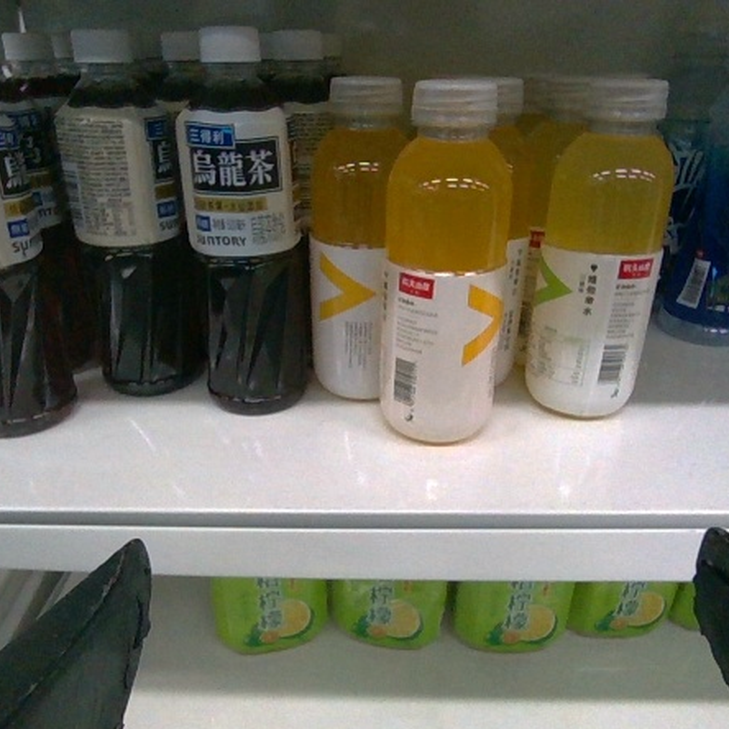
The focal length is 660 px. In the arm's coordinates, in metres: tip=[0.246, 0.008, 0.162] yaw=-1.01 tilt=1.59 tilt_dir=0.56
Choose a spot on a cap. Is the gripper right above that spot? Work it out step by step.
Cap: pixel (224, 45)
Where the gripper would land: below the image
Gap right in the image ≈ -0.082 m
Gap up in the image ≈ 0.297 m
Image right, in the arm's axes = (cos(yaw), sin(yaw)) = (cos(-1.01), sin(-1.01)) = (0.532, -0.847)
Image up, in the arm's axes = (-sin(yaw), cos(yaw)) = (0.847, 0.532)
Move = gap right · image right + gap up · image up = -0.082 · (0.532, -0.847) + 0.297 · (0.847, 0.532) = (0.208, 0.227) m
Goal = tip + move = (0.246, 0.008) + (0.208, 0.227) = (0.454, 0.235) m
Distance to move = √(0.208² + 0.227²) = 0.308 m
Lined up (within 0.02 m)? 0.308 ≥ 0.02, so no
